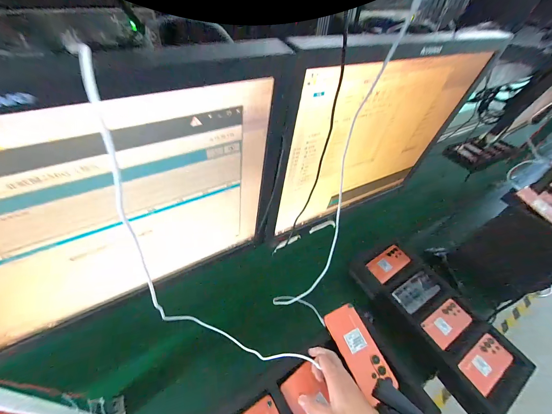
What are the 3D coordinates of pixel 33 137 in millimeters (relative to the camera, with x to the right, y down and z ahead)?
(-142, -41, 140)

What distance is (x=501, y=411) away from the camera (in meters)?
0.541

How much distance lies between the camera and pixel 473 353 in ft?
2.133

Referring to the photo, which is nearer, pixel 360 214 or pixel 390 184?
pixel 390 184

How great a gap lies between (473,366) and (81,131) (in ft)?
3.026

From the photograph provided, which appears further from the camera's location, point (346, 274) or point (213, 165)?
point (346, 274)

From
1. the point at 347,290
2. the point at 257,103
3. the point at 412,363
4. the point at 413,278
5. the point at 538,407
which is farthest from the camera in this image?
the point at 538,407

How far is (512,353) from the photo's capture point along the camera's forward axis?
2.092 feet

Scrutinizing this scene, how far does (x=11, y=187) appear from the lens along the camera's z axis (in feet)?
0.515

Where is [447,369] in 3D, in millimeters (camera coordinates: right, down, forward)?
(447, 424, 623)

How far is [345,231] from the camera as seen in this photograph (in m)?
0.909

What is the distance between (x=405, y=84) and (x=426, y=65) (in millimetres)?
30

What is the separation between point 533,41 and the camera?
63.6 centimetres

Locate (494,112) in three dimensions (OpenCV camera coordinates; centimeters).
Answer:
(69.8, -30.2, 76.3)

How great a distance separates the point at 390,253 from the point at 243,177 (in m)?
0.784

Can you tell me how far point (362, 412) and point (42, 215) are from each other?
0.451m

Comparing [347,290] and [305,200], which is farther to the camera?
[347,290]

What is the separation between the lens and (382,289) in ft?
2.630

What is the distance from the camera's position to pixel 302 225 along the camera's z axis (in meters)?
0.449

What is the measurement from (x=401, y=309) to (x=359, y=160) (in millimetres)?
563

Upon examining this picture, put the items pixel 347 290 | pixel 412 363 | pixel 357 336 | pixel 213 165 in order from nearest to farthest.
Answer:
1. pixel 213 165
2. pixel 357 336
3. pixel 412 363
4. pixel 347 290

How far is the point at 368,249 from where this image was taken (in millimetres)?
900

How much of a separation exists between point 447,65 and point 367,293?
0.729m
